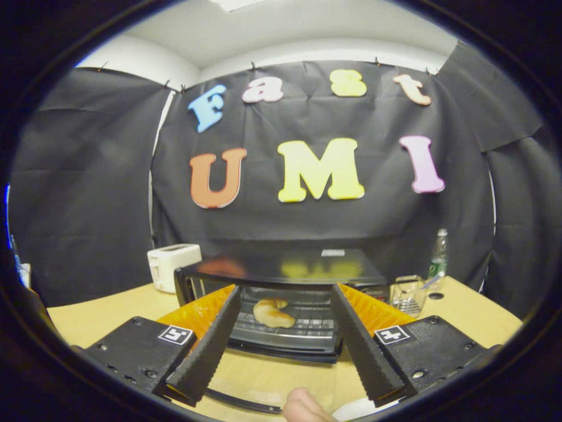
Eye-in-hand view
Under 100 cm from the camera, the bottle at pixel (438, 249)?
Yes.

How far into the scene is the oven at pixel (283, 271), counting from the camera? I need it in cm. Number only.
29

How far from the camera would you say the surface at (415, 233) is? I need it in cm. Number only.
64

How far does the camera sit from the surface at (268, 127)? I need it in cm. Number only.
84

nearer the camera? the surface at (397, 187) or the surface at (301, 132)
surface at (397, 187)

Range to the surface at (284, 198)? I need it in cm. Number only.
79

